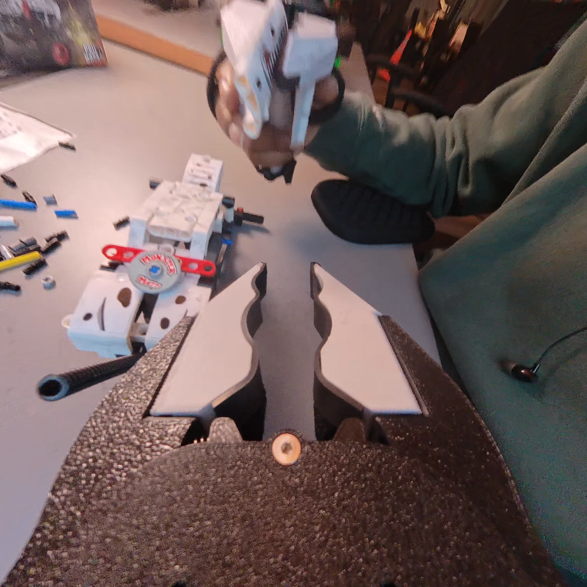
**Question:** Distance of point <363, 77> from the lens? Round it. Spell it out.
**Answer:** seventy-nine centimetres

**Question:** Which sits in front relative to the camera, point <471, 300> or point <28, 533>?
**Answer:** point <28, 533>

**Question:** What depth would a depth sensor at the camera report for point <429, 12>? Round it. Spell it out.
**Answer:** four hundred seven centimetres

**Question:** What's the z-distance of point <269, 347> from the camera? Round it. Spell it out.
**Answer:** twenty centimetres

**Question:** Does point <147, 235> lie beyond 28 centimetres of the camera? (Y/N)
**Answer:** N

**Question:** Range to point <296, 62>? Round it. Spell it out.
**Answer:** eleven centimetres

